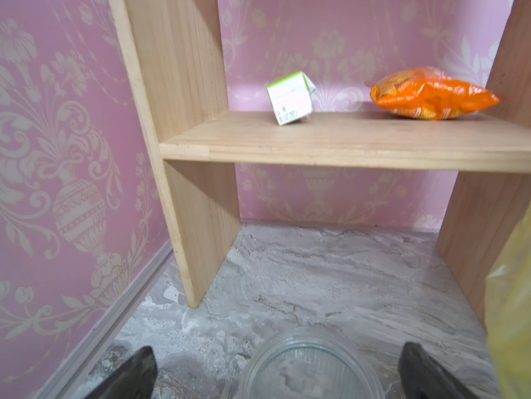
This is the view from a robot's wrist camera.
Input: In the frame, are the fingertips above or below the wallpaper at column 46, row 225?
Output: below
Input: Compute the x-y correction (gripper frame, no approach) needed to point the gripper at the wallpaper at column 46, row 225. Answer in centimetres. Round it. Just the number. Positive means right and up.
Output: (-29, -6)
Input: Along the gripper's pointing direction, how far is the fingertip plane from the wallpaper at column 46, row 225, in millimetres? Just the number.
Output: 208
